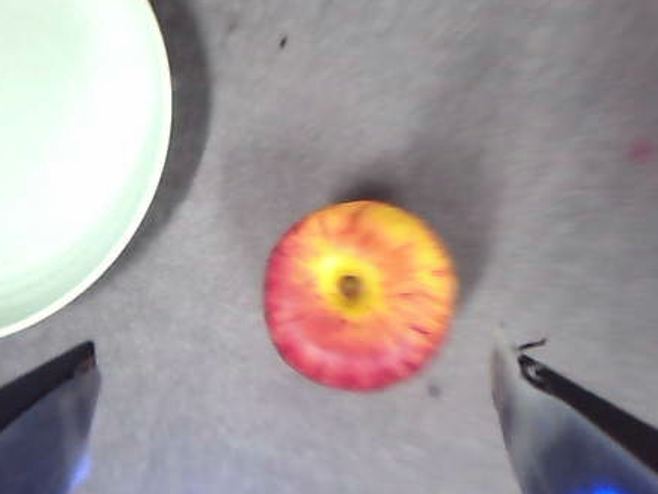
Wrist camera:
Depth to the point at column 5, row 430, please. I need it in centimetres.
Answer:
9.2 centimeters
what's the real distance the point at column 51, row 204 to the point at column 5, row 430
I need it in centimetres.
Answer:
22.5 centimeters
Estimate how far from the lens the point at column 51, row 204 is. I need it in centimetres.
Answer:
29.8 centimeters
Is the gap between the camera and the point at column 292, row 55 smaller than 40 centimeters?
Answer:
Yep
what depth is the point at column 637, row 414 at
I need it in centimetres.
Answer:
28.5 centimeters
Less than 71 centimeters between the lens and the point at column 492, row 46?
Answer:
Yep
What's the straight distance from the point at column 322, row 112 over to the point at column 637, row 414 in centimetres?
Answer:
18.4 centimeters
